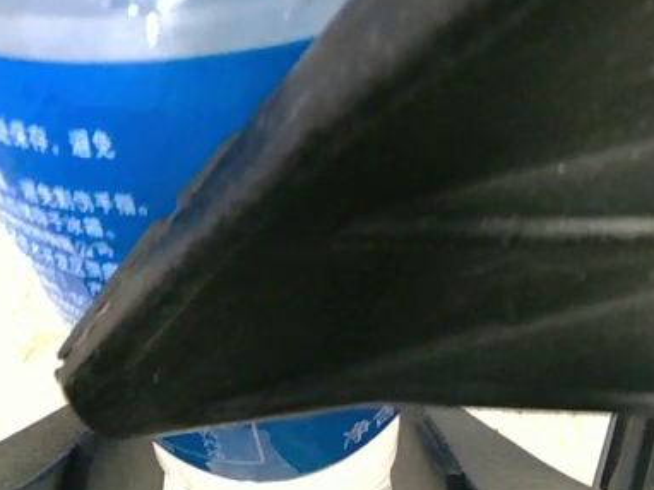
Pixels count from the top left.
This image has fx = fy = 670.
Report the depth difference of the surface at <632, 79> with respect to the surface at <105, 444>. Around -44 millimetres
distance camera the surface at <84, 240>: Around 64 millimetres
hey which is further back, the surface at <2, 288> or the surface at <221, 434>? The surface at <2, 288>
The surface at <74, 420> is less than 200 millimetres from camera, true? Yes
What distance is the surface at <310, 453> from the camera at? Around 94 millimetres
